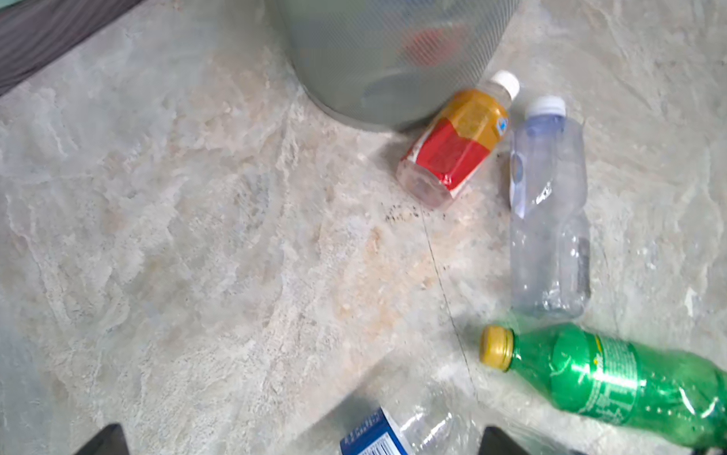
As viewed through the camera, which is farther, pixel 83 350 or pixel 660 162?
pixel 660 162

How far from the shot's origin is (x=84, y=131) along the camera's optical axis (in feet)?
1.337

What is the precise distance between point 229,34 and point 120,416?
1.331ft

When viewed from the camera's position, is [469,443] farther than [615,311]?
No

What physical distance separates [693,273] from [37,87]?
2.343 ft

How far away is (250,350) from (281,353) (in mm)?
30

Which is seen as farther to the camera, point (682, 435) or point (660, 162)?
point (660, 162)

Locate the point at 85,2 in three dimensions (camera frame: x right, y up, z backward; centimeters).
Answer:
(-35.2, 26.7, -43.2)

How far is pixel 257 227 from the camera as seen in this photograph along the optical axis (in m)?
0.381

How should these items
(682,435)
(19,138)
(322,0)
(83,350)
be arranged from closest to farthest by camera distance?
1. (322,0)
2. (682,435)
3. (83,350)
4. (19,138)

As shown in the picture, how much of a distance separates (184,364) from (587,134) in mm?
438

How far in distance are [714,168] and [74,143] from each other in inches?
25.70

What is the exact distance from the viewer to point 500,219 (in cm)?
39.0

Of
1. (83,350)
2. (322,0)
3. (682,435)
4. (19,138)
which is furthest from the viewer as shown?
(19,138)

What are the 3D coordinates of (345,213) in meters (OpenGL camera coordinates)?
(-0.021, 0.013, -0.387)

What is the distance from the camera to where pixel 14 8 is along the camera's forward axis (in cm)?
38.7

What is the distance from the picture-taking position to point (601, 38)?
1.457 feet

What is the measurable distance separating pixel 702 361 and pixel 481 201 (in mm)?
187

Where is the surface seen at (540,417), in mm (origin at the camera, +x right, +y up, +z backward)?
(137, -142, -343)

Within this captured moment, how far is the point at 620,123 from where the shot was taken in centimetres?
41.7

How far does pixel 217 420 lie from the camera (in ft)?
1.097

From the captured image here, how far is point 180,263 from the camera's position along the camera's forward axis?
37.0 cm

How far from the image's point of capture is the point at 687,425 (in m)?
0.311
